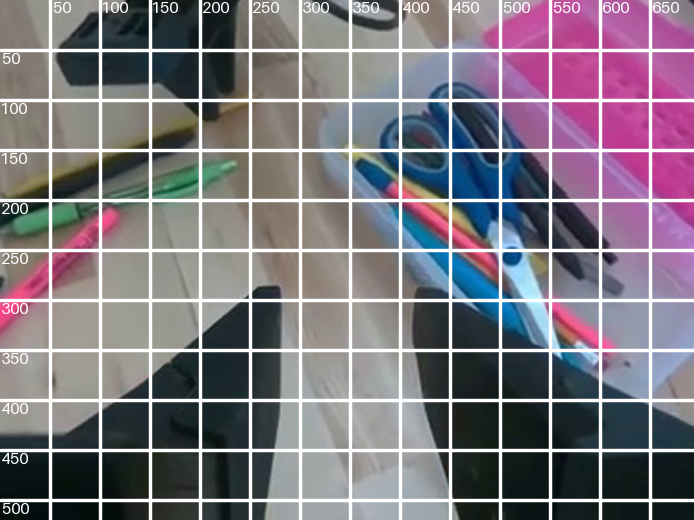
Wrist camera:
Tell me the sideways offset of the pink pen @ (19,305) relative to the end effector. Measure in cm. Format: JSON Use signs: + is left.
{"left_cm": 15.3}
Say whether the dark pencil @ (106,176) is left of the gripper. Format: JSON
{"answer": true}
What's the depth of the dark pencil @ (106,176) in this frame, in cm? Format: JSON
{"answer_cm": 36.4}
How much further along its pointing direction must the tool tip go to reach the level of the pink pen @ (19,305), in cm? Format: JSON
{"answer_cm": 18.4}
